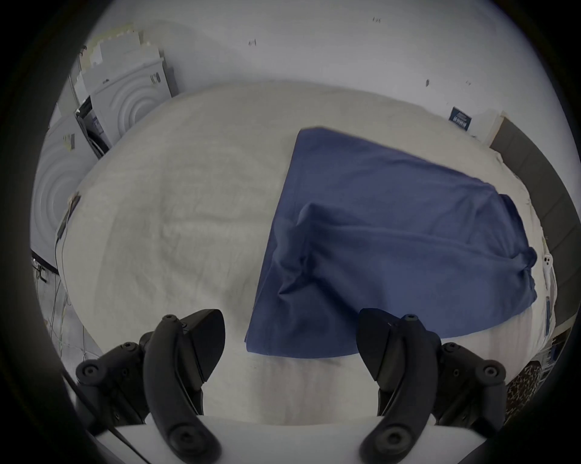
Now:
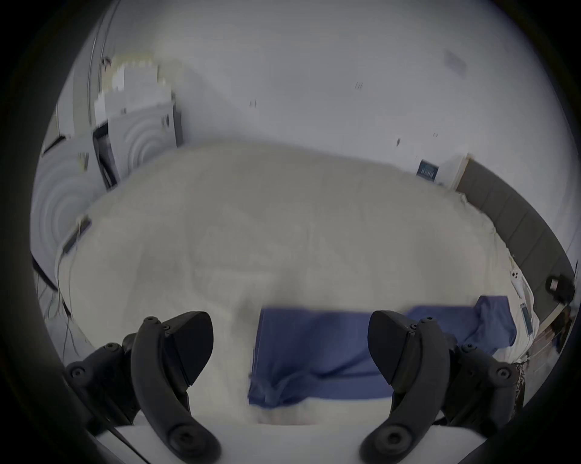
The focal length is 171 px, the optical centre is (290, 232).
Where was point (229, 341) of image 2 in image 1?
hidden
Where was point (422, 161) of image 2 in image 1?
[454, 108]
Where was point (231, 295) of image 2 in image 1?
[204, 264]
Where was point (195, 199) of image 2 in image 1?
[178, 142]
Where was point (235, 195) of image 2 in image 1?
[226, 128]
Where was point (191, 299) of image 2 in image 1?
[155, 272]
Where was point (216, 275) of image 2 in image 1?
[187, 234]
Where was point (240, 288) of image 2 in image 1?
[217, 251]
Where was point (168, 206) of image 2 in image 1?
[148, 157]
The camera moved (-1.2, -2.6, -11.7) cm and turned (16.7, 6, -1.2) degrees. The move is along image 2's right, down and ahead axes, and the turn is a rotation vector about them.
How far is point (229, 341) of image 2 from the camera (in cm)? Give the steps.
Match in image 1: hidden, so can't triangulate
Depth by eye ≈ 20.2 cm
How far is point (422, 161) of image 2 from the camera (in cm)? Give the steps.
Match in image 1: (454, 108)
Lens distortion: too large to triangulate
Depth by eye ≈ 92.1 cm
